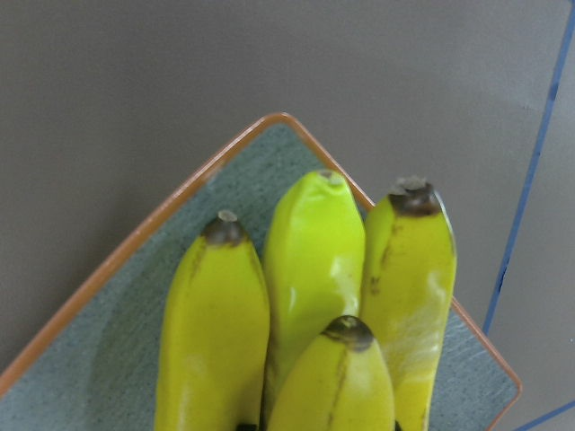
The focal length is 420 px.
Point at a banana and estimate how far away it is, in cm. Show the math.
Pixel: (216, 314)
Edge pixels: (164, 318), (269, 327)
Size in pixels = √((269 - 164)² + (327 - 318)²) = 105 px
Actual size ≈ 3.0 cm
Distance = focal length · actual size / size in pixels = 420 · 3.0 / 105 = 12.0 cm
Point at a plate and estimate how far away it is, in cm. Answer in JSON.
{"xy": [84, 374], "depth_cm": 13.9}
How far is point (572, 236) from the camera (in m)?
0.395
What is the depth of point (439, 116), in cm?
25.4
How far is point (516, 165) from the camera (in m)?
0.312
